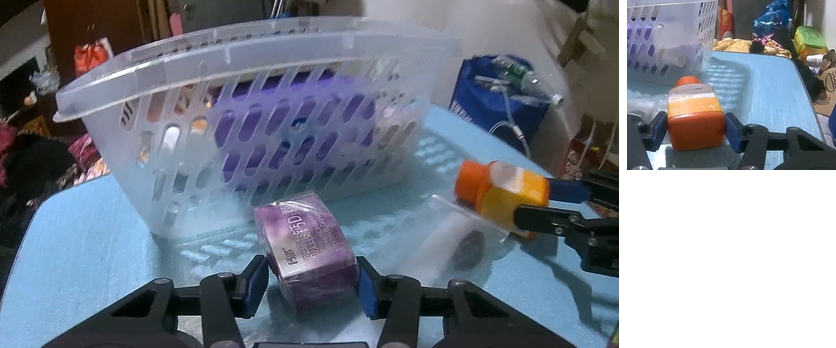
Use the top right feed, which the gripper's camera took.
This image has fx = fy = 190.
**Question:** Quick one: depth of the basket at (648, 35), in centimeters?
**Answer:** 22.1

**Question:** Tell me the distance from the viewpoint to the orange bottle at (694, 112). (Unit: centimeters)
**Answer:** 12.3

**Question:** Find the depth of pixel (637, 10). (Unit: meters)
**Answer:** 0.195

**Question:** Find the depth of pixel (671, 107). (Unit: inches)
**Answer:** 5.1

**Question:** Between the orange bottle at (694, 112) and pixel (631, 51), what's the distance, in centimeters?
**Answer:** 18.1

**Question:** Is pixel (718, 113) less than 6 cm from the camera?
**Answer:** no

